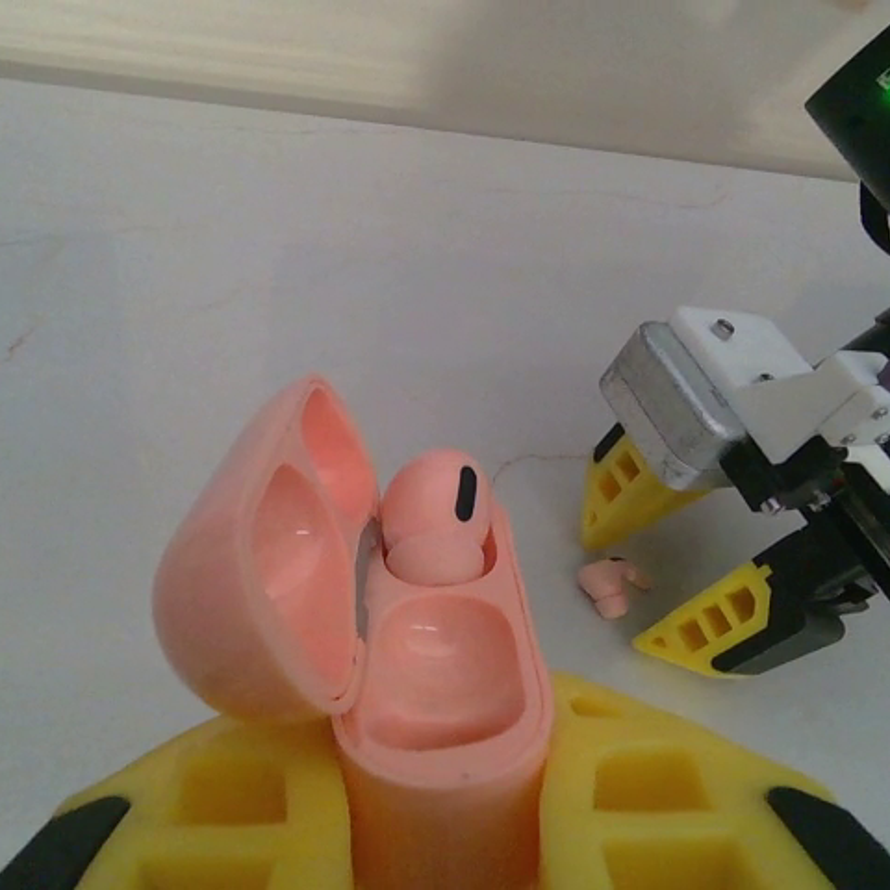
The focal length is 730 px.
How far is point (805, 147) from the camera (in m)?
0.625
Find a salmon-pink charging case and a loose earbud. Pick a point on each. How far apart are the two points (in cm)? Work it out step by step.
Salmon-pink charging case: at (440, 742), depth ≈ 6.9 cm
Loose earbud: at (607, 584), depth ≈ 27.2 cm
Difference in the image plane ≈ 6.8 cm
Depth difference = 27.2 - 6.9 = 20.3 cm
Straight-line distance = √(difference in the image plane² + depth difference²) = √(6.8² + 20.3²) = 21.4 cm
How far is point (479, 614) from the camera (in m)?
0.081
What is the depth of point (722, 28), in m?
0.530
